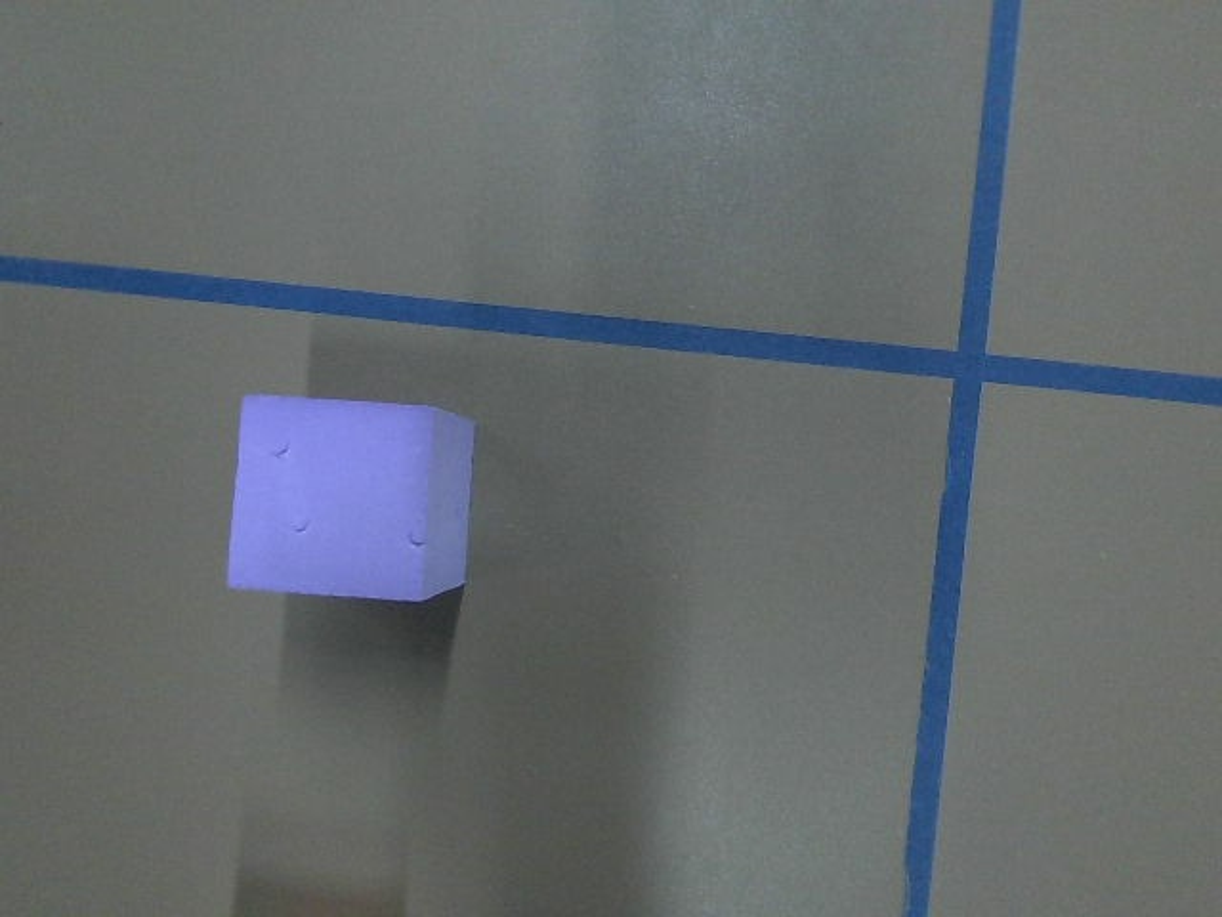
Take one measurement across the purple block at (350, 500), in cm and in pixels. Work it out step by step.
True span ~ 6.1 cm
Opposite edges: (344, 597), (357, 401)
Apparent span = sqrt((357 - 344)**2 + (597 - 401)**2) = 196 px
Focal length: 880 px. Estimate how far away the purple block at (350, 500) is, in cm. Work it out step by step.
Distance from the camera = focal length * true span / apparent span = 880 * 6.1 / 196 = 27.4 cm
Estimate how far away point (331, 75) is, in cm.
34.0
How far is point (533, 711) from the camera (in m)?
0.327
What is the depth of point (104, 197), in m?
0.343
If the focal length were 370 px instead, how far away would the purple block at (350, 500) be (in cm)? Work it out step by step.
Distance from the camera = focal length * true span / apparent span = 370 * 6.1 / 196 = 11.5 cm
